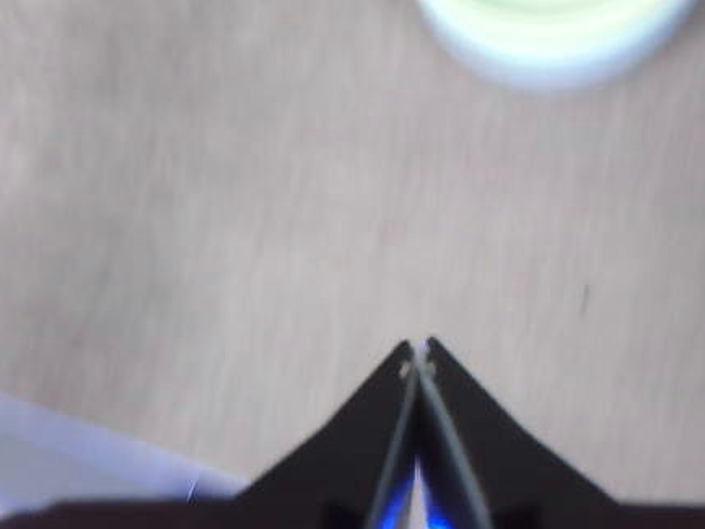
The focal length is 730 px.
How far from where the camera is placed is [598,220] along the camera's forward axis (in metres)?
0.340

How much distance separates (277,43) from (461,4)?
6.16 inches

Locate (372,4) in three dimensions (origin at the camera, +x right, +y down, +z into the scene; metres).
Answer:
(0.010, -0.143, 0.396)

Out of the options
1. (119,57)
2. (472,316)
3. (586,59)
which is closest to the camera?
(586,59)

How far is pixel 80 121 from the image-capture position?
0.443 m

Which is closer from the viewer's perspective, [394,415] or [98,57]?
[394,415]

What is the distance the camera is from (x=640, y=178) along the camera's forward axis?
33.6 cm

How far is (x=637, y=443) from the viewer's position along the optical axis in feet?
1.052

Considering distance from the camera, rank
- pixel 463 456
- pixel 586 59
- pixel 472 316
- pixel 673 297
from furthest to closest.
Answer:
pixel 472 316 → pixel 673 297 → pixel 586 59 → pixel 463 456

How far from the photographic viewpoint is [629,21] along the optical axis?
0.275 metres

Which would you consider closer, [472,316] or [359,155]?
[472,316]

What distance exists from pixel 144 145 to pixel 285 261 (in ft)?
0.370

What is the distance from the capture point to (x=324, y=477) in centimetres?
8.6

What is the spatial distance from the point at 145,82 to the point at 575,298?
0.272 metres

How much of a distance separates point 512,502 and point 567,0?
0.327m

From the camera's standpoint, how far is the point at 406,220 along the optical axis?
371 millimetres

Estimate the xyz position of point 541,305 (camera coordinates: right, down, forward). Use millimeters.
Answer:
(89, 20, 343)

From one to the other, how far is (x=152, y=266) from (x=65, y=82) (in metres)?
0.132

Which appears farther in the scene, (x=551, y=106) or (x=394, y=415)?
(x=551, y=106)

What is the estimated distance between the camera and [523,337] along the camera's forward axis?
344 mm

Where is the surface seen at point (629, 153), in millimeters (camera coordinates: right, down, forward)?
(132, -53, 340)

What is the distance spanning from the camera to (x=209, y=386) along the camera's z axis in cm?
39.1

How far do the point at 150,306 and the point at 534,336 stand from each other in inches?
8.06
